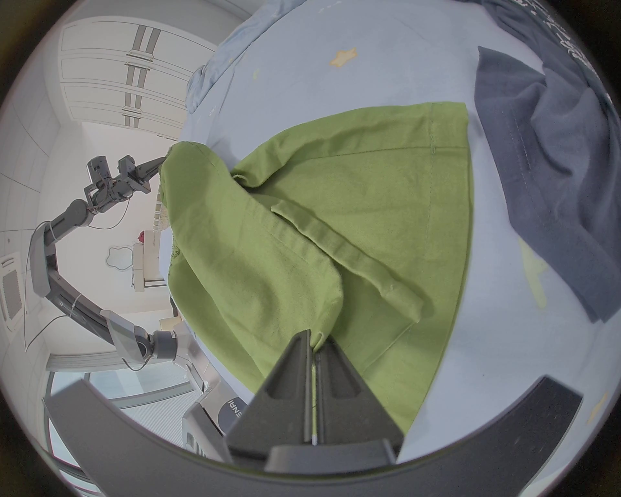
The estimated depth of the spot at (362, 296) from the camera is 93 mm.
Relative to the camera, the spot at (240, 270) sits at a depth of 143 mm.
Looking at the spot at (292, 260) and the spot at (394, 300), what sits nearer the lens is the spot at (394, 300).
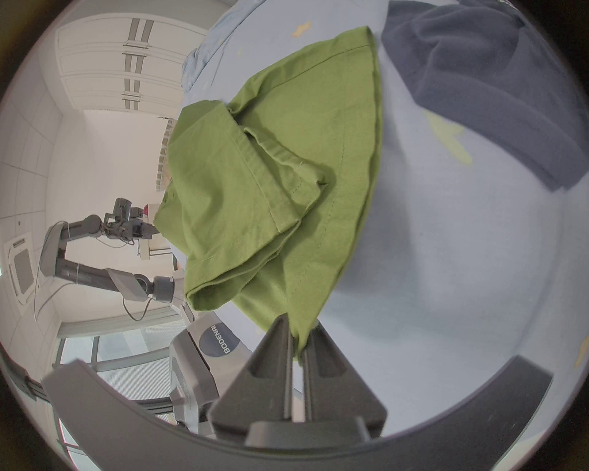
The estimated depth of the spot at (367, 292) from the camera is 90 mm.
Relative to the camera, the spot at (368, 211) sits at a depth of 86 mm.
